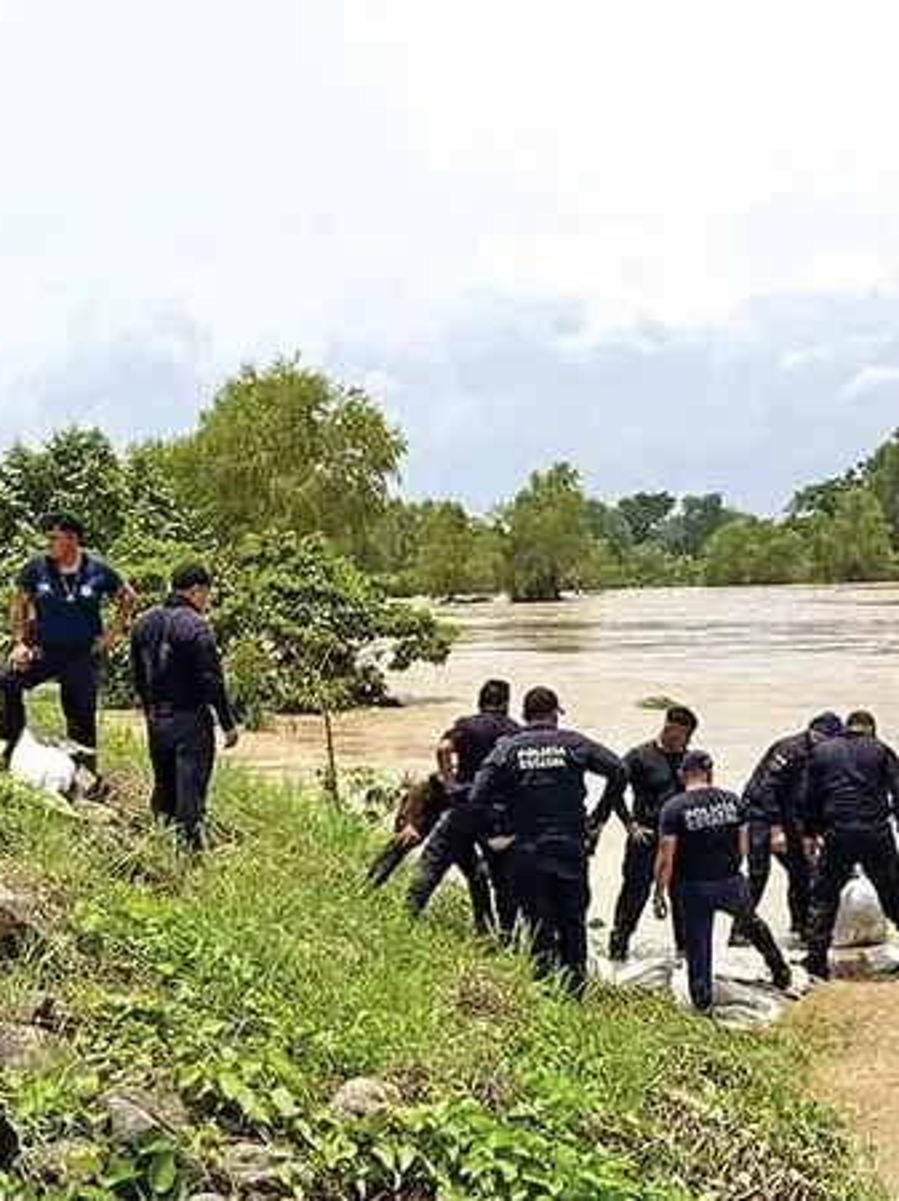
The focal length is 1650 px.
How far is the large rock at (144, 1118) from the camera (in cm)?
454.7
